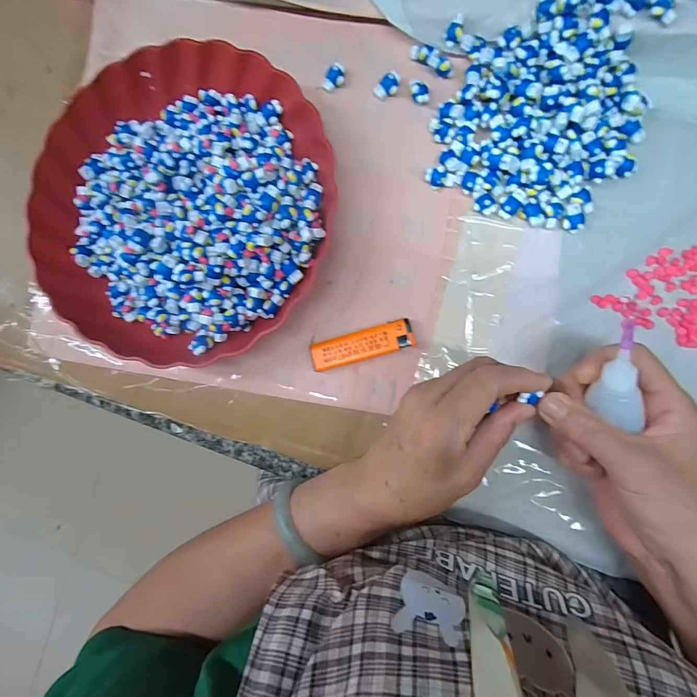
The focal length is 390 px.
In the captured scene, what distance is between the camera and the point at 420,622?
0.18 meters

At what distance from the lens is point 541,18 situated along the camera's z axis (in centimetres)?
28.2

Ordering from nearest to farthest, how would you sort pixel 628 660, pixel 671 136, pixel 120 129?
pixel 628 660 → pixel 671 136 → pixel 120 129

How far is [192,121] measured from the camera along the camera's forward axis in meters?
0.32

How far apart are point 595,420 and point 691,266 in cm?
15.4

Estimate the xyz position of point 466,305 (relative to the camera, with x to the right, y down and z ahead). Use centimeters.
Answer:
(9.0, -3.3, 30.0)

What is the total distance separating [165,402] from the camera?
13.51 inches

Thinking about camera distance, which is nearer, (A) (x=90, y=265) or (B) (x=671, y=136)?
(B) (x=671, y=136)

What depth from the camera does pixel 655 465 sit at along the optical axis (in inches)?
7.97

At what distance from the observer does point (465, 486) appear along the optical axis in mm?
231

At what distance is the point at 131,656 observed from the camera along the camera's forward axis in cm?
23.9

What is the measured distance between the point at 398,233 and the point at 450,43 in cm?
14.9

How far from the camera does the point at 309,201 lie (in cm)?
29.5

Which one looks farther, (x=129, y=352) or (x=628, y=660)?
(x=129, y=352)

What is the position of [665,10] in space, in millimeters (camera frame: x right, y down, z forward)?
(213, -227, 263)

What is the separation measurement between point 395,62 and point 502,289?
0.20m

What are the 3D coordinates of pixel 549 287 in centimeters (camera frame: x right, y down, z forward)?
(15.0, -4.6, 29.3)

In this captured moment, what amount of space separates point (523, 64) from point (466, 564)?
34.1 cm

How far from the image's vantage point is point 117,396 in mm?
350

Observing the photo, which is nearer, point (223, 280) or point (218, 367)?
point (223, 280)

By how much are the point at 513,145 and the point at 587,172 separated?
56mm

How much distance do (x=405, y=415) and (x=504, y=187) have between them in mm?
195

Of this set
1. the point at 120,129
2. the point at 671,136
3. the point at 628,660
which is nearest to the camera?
the point at 628,660
